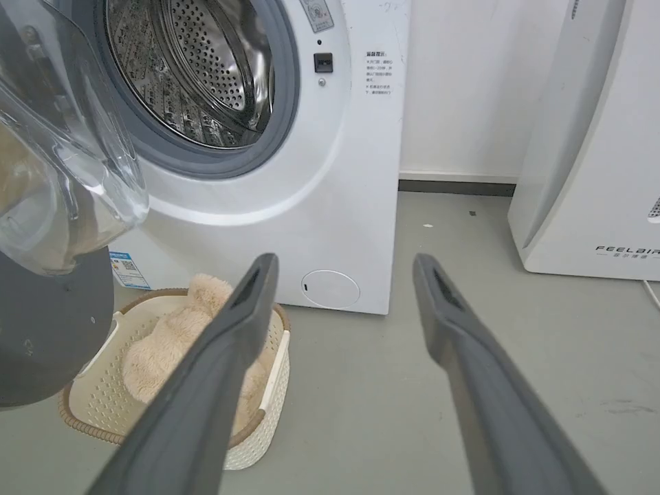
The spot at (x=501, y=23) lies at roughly 28.2 inches from the camera.
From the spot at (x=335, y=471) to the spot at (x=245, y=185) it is 17.9 inches.
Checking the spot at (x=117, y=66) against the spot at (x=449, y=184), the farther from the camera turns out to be the spot at (x=449, y=184).
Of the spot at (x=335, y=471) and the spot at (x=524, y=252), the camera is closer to the spot at (x=335, y=471).
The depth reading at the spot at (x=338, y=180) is 19.0 inches.
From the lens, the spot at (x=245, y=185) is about 21.4 inches away.
